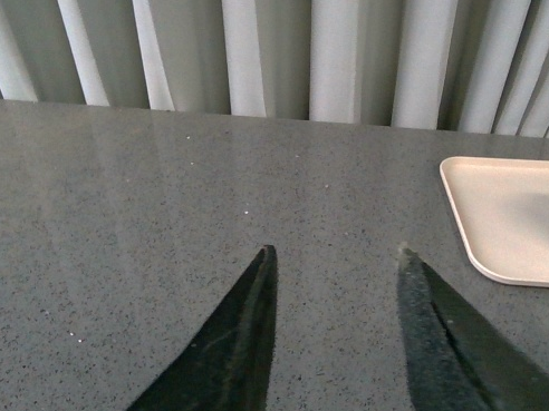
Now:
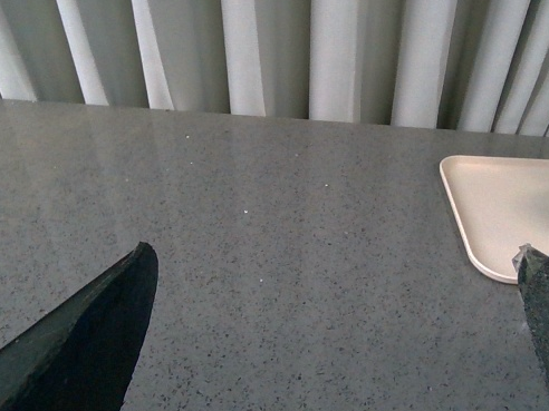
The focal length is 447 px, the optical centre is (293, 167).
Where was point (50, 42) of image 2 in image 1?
[51, 43]
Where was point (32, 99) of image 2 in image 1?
[33, 100]
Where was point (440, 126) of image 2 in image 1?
[440, 127]
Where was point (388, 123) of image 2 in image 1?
[389, 124]
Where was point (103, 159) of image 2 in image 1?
[103, 160]
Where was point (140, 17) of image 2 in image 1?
[140, 18]
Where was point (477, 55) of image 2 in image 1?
[477, 56]
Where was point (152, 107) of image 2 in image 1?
[153, 108]
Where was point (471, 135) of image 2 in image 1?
[471, 136]
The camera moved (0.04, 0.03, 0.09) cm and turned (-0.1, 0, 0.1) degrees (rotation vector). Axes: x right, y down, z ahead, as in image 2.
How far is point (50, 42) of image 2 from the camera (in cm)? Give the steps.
Same point in image 1: (51, 43)
Lens distortion: small
With the camera's turn undone = (51, 43) rotated by (0.1, 0, -0.1) degrees = (51, 43)
Disparity in x = 51 − 50 = 1 px, too small to triangulate
Estimated depth ≈ 73.9 cm
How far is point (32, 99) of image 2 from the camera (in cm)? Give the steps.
Same point in image 1: (33, 100)
Lens distortion: small
With the camera's turn undone = (33, 100) rotated by (0.1, 0, -0.1) degrees = (33, 100)
Disparity in x = 33 − 32 = 1 px, too small to triangulate
Estimated depth ≈ 76.7 cm
